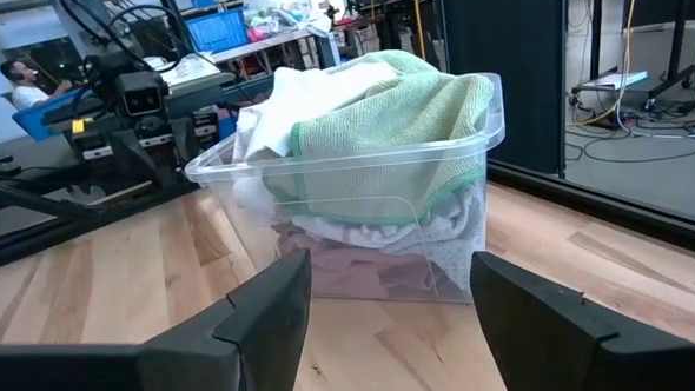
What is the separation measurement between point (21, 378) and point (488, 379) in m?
0.27

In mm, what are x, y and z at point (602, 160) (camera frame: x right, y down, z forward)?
(1395, -190, 2053)

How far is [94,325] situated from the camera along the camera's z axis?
407 millimetres

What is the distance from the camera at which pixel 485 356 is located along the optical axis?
0.881 feet

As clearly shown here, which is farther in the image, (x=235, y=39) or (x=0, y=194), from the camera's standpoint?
(x=235, y=39)

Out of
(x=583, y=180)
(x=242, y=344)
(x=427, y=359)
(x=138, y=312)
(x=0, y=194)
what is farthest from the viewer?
(x=583, y=180)

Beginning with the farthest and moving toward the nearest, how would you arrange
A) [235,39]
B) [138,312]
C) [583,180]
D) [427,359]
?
[235,39] → [583,180] → [138,312] → [427,359]

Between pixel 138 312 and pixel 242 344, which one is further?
pixel 138 312

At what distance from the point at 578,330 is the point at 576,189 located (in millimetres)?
396

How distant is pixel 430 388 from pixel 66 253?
583 mm

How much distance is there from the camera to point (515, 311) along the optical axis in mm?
81

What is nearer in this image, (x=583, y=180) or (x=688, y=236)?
(x=688, y=236)

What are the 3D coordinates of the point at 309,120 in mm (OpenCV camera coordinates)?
(-27, -53, 274)

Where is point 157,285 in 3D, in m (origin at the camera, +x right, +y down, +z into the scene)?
(-0.223, 0.106, 0.450)

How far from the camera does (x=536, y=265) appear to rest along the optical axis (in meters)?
0.33

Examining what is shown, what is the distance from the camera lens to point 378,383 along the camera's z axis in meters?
0.27

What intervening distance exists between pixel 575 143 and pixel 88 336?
2.58 metres

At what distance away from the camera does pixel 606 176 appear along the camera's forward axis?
6.286ft

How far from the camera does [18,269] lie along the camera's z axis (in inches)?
22.51

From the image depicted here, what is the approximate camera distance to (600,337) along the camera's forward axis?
59 millimetres

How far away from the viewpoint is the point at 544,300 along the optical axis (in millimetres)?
73

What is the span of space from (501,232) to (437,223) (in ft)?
0.49

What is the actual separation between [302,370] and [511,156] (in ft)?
6.34
